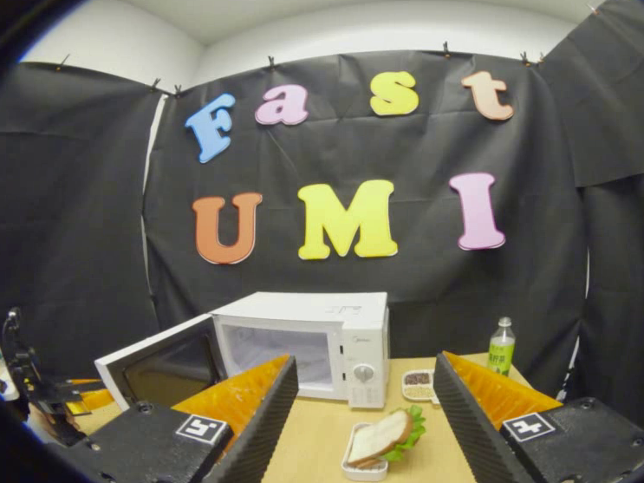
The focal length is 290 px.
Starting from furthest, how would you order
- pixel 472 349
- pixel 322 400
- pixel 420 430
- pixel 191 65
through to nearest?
pixel 191 65
pixel 472 349
pixel 322 400
pixel 420 430

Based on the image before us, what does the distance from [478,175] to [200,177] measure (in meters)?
1.102

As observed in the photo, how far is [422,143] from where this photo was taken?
90.9cm

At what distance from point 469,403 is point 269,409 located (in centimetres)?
7.6

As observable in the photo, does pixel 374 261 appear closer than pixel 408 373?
No

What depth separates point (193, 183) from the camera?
3.579ft

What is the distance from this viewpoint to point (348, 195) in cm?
97.9

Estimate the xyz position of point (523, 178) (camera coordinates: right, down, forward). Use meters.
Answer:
(0.706, -0.267, 0.773)

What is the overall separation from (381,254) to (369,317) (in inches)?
16.58

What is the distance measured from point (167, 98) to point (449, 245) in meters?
1.548

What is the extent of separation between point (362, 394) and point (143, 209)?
118.4cm

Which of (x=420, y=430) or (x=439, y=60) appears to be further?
(x=439, y=60)

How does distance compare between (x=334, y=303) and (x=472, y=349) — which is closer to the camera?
(x=334, y=303)

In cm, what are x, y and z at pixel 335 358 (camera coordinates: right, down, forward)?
(2.4, 29.0, 55.6)

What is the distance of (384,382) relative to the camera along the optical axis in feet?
1.660

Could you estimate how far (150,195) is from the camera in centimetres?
107.3

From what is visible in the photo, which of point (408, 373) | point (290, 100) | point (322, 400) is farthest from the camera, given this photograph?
point (290, 100)

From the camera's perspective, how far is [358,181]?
971 mm

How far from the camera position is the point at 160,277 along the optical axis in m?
1.079

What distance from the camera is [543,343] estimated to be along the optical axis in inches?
28.07

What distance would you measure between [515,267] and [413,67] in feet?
3.308

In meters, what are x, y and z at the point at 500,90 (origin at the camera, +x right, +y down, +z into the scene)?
(0.702, -0.723, 0.799)

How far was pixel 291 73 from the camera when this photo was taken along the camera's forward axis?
1048 mm
